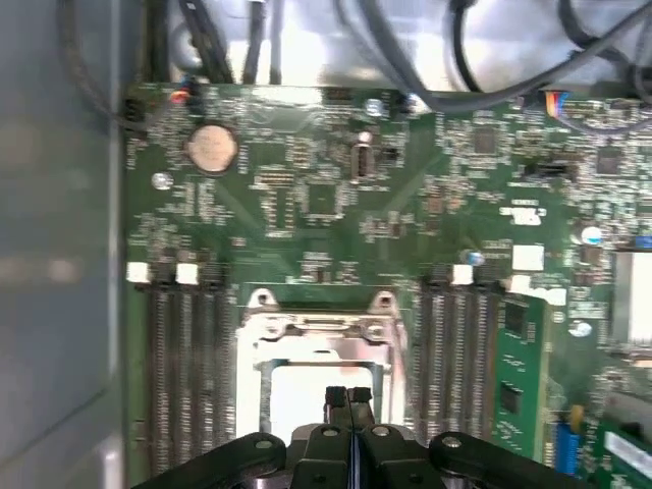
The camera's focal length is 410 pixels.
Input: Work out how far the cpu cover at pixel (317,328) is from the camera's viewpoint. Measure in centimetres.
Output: 18.0cm.
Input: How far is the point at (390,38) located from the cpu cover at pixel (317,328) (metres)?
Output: 0.118m.
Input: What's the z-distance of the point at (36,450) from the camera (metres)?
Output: 0.130m.
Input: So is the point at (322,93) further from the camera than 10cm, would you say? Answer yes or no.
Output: Yes.
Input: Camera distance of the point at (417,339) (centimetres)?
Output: 18.6cm.
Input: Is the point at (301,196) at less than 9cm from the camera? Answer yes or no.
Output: No.
